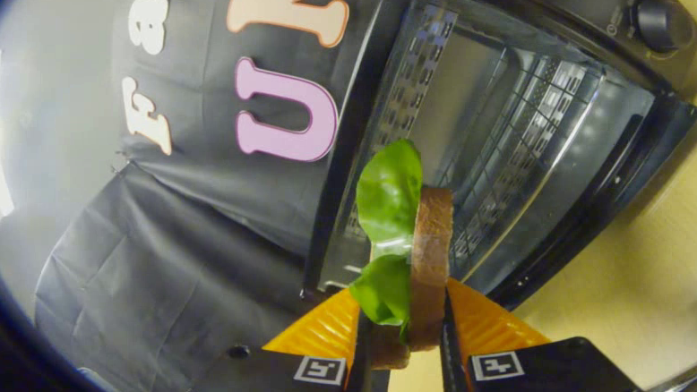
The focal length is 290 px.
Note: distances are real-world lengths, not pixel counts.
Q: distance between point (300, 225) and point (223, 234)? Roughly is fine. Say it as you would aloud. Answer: thirty-one centimetres
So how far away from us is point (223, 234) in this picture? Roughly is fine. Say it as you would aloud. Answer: one hundred three centimetres
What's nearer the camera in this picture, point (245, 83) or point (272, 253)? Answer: point (245, 83)
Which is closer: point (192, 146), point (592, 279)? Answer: point (592, 279)
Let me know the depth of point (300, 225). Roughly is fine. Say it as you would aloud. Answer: one hundred centimetres
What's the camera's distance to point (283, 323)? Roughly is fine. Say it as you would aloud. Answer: eighty-eight centimetres
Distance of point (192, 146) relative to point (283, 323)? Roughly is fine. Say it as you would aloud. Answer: seventy-four centimetres
